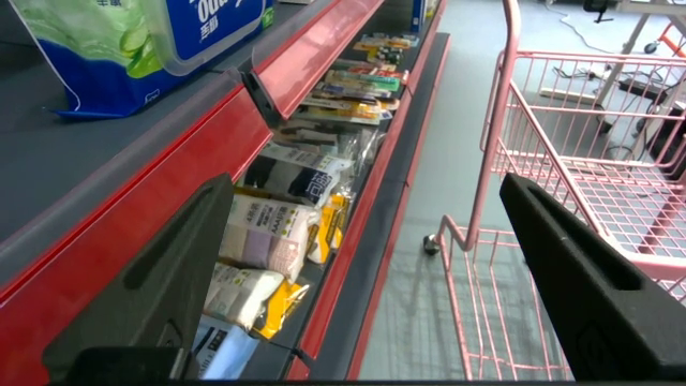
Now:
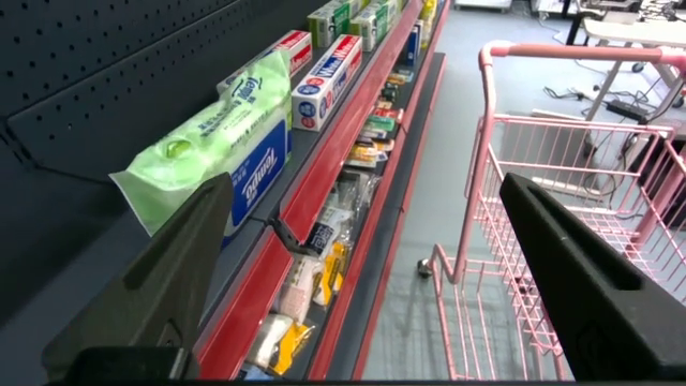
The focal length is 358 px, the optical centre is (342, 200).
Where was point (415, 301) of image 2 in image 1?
[421, 279]
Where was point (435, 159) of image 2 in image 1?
[441, 136]
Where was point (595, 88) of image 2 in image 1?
[606, 68]
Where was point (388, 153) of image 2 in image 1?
[393, 113]
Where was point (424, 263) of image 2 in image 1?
[431, 238]
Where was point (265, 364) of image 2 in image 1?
[249, 325]
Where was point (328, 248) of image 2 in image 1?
[325, 197]
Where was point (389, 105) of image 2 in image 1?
[393, 68]
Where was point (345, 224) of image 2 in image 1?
[345, 175]
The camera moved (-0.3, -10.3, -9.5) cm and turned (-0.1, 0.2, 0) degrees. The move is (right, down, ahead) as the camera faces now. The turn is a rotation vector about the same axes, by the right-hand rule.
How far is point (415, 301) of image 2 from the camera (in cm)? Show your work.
In image 1: (421, 279)
Lens distortion: small
Without the rotation = (421, 279) rotated by (0.1, -0.2, 0) degrees = (420, 278)
Parallax in y = 278 − 301 = -23 px
Pixels from centre = 278 − 200 = 78 px
Depth = (focal length × move down − pixels from centre × move ahead) / parallax = (358 × (-10.3) − 78 × (-9.5)) / (-23) = (-3687.4 − (-741)) / (-23) = -2946.4 / (-23) = 128.1 cm
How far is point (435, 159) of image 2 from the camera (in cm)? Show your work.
In image 1: (441, 136)
Lens distortion: small
Without the rotation = (441, 136) rotated by (0.1, -0.2, 0) degrees = (440, 135)
Parallax in y = 135 − 159 = -24 px
Pixels from centre = 135 − 200 = -65 px
Depth = (focal length × move down − pixels from centre × move ahead) / parallax = (358 × (-10.3) − (-65) × (-9.5)) / (-24) = (-3687.4 − 617.5) / (-24) = -4304.9 / (-24) = 179.4 cm
